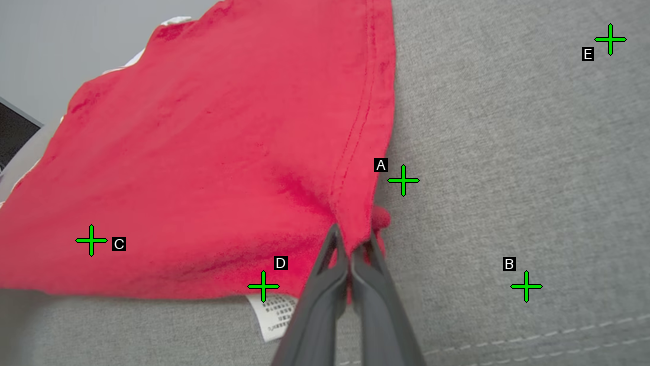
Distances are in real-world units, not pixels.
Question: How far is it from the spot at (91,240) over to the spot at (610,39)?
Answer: The spot at (610,39) lies at a distance from the spot at (91,240) of about 0.301 m.

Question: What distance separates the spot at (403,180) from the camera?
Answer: The spot at (403,180) has a depth from the camera of 0.133 m.

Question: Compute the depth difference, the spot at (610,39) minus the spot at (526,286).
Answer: The depth gap between the spot at (526,286) and the farther spot at (610,39) is 0.025 m.

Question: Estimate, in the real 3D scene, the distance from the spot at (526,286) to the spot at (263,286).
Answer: As the crow flies, the spot at (526,286) to the spot at (263,286) is 0.107 m.

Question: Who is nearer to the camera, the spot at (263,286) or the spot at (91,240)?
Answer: Of the spot at (91,240) and the spot at (263,286), the one nearer the lens is the spot at (263,286).

